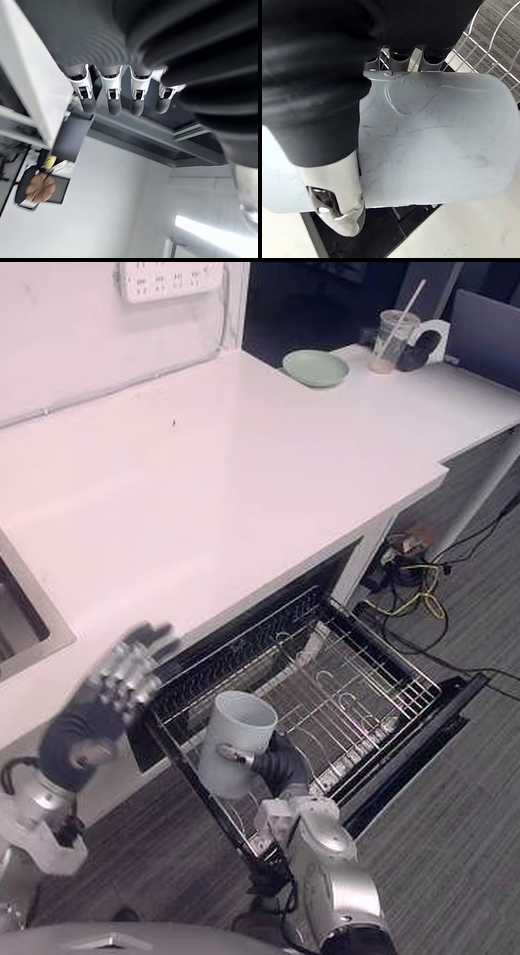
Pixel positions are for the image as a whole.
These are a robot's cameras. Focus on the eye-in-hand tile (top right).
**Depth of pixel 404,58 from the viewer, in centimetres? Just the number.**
12.1

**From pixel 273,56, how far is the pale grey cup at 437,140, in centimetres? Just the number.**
7.4

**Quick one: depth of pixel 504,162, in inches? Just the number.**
3.6

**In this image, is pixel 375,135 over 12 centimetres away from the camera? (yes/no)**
No

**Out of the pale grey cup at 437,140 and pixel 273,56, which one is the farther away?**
pale grey cup at 437,140

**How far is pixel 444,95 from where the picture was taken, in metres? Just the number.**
0.088

